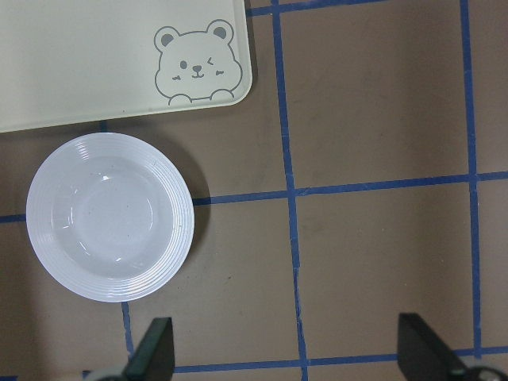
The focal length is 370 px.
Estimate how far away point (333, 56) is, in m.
0.48
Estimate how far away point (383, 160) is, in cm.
48.5
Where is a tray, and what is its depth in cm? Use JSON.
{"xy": [82, 59], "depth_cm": 49.1}
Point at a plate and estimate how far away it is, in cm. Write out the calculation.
Pixel: (109, 212)
Edge pixels: (109, 133), (109, 301)
Apparent span = 301 − 133 = 168 px
True span ≈ 22.2 cm
Distance = focal length × true span ÷ apparent span = 370 × 22.2 ÷ 168 = 48.9 cm
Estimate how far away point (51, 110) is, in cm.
49.9
